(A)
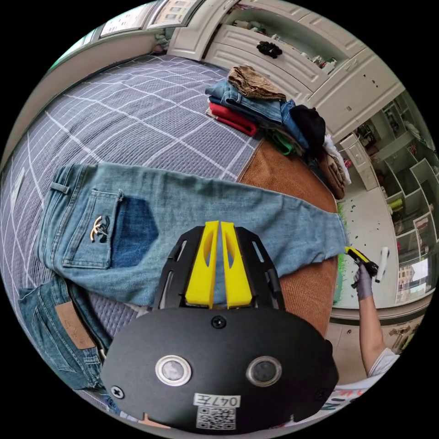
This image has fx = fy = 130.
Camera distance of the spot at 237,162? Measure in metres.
0.516
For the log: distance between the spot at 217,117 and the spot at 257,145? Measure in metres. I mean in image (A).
0.269
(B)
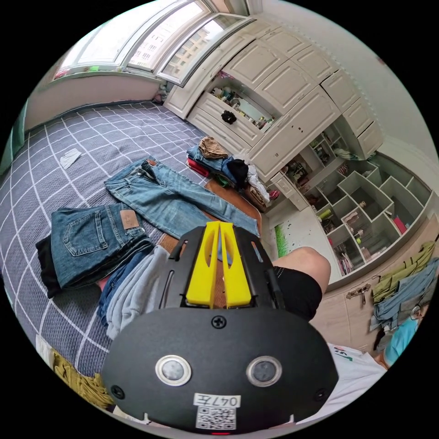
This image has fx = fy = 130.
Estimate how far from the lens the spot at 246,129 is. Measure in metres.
1.934
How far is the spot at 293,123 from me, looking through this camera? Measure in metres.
1.648
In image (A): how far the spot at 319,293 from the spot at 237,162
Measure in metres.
0.739
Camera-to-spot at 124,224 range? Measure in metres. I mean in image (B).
0.561
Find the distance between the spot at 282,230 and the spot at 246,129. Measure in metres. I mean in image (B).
2.384
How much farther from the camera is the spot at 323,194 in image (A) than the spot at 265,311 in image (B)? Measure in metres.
0.723
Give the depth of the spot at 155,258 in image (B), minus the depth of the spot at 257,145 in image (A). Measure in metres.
-0.119
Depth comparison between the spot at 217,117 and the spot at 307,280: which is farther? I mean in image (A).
spot at 217,117
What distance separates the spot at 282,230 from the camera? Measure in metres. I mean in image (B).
2.951
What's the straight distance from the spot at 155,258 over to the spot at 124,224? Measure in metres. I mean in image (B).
0.275
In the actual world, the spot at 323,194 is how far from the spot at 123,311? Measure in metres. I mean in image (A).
1.228
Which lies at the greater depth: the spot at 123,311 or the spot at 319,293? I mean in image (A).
spot at 319,293
